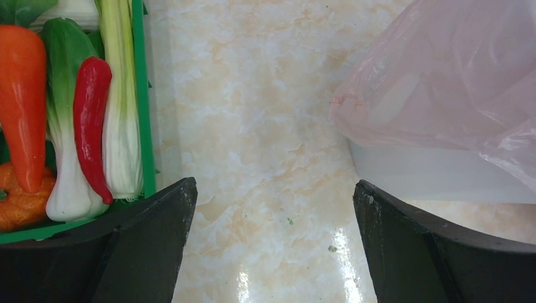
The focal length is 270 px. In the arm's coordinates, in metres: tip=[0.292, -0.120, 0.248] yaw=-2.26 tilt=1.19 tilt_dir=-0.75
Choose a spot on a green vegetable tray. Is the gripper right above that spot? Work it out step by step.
Green vegetable tray: pixel (43, 230)
Where the gripper would land: (246, 218)
Error right in the image ≈ -0.208 m
Error up in the image ≈ -0.020 m
Image right, in the arm's axes = (cos(yaw), sin(yaw)) = (cos(-2.26), sin(-2.26)) = (-0.636, -0.772)
Image up, in the arm's axes = (-sin(yaw), cos(yaw)) = (0.772, -0.636)
Move = error right * image right + error up * image up = -0.208 * (-0.636, -0.772) + (-0.020) * (0.772, -0.636) = (0.117, 0.173) m
Goal = tip + move = (0.292, -0.120) + (0.117, 0.173) = (0.409, 0.053) m
Length of the move = sqrt(0.117^2 + 0.173^2) = 0.209 m
Lined up (within 0.02 m)? 0.209 >= 0.02, so no
